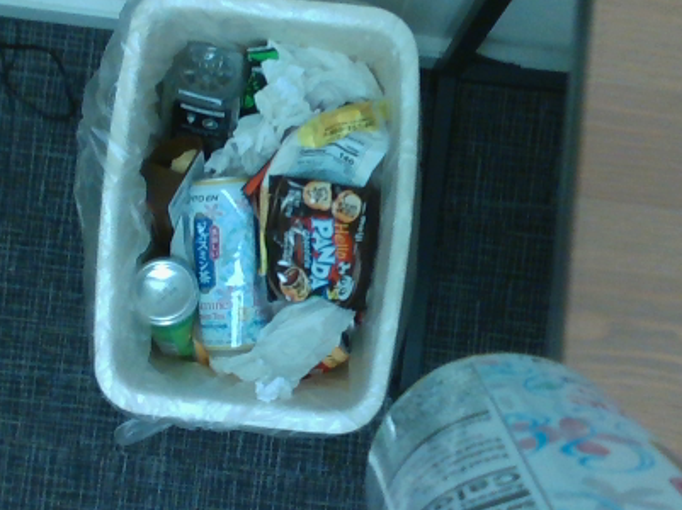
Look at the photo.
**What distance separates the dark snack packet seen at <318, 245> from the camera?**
Looks like 0.793 meters.

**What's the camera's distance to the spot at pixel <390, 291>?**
Roughly 0.753 meters from the viewpoint.

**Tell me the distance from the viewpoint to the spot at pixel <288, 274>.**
It's about 0.800 meters away.

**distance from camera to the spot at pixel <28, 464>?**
1.159 meters from the camera.

